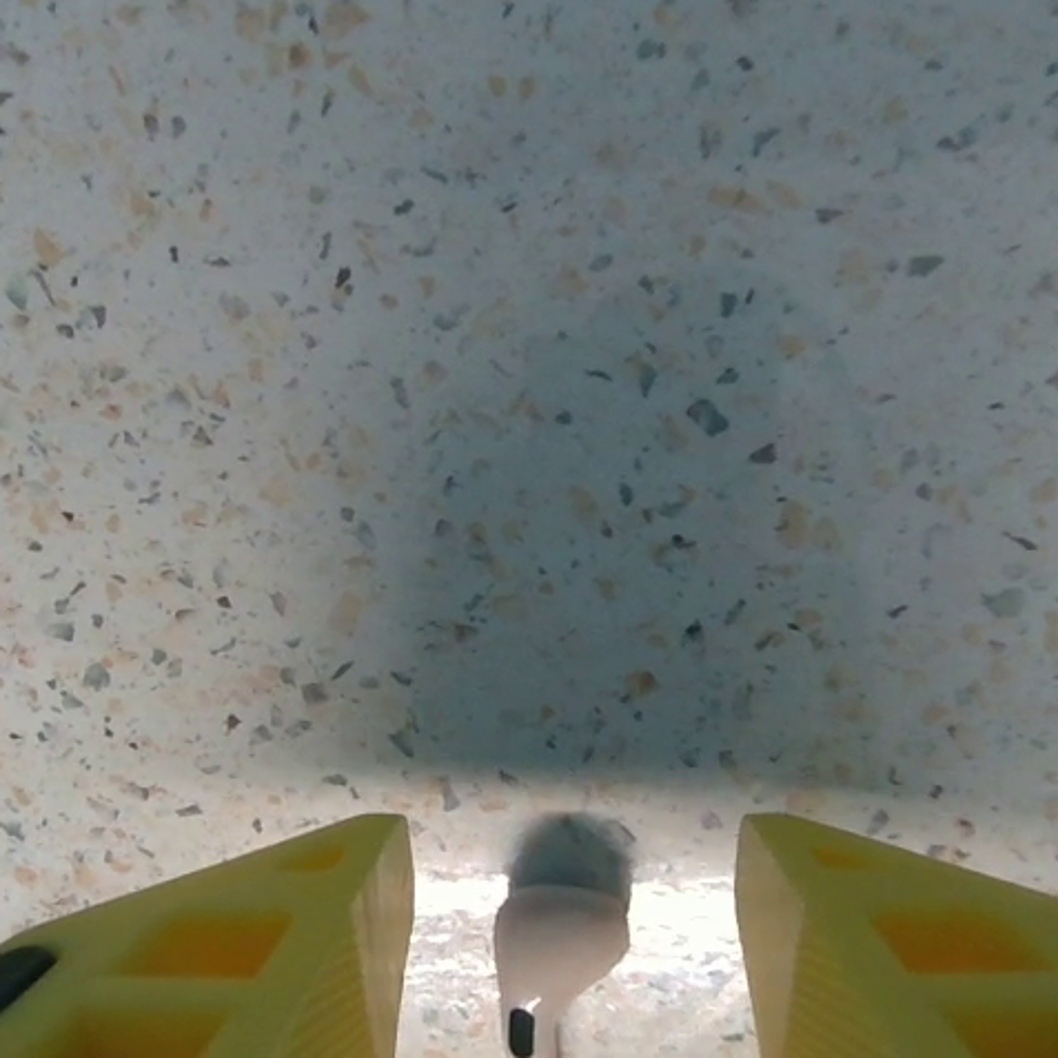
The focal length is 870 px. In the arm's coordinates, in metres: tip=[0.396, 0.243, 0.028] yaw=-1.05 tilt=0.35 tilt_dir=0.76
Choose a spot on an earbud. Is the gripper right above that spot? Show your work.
Earbud: at (562, 937)
Where the gripper would land: (582, 799)
Error right in the picture ≈ -0.002 m
Error up in the picture ≈ -0.015 m
Picture right, in the arm's axes = (cos(yaw), sin(yaw)) = (cos(-1.05), sin(-1.05)) = (0.498, -0.867)
Picture up, in the arm's axes = (-sin(yaw), cos(yaw)) = (0.867, 0.498)
Move = error right · picture right + error up · picture up = -0.002 · (0.498, -0.867) + (-0.015) · (0.867, 0.498) = (-0.014, -0.006) m
New position = tip + move = (0.396, 0.243) + (-0.014, -0.006) = (0.382, 0.237) m
Distance to move = √((-0.014)² + (-0.006)²) = 0.015 m
Lined up (within 0.02 m)? 0.015 < 0.02, so yes
